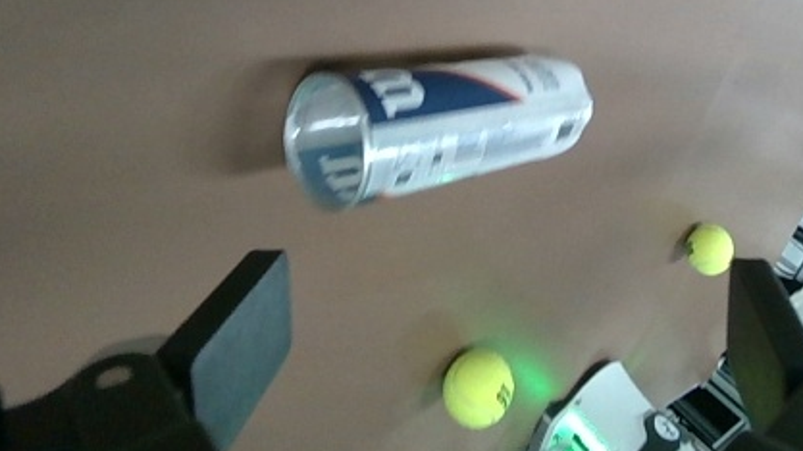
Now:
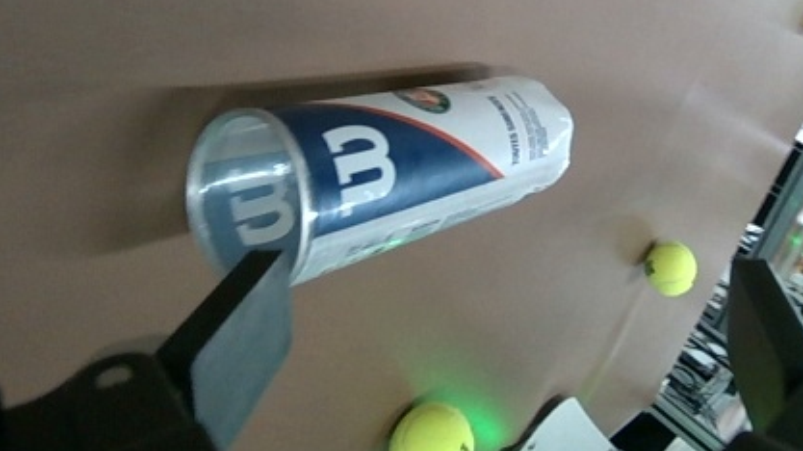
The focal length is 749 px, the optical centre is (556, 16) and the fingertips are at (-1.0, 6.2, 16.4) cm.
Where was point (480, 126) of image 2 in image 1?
[510, 101]
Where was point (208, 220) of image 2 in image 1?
[301, 160]
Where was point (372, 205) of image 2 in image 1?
[420, 165]
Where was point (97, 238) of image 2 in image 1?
[219, 160]
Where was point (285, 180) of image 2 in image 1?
[354, 136]
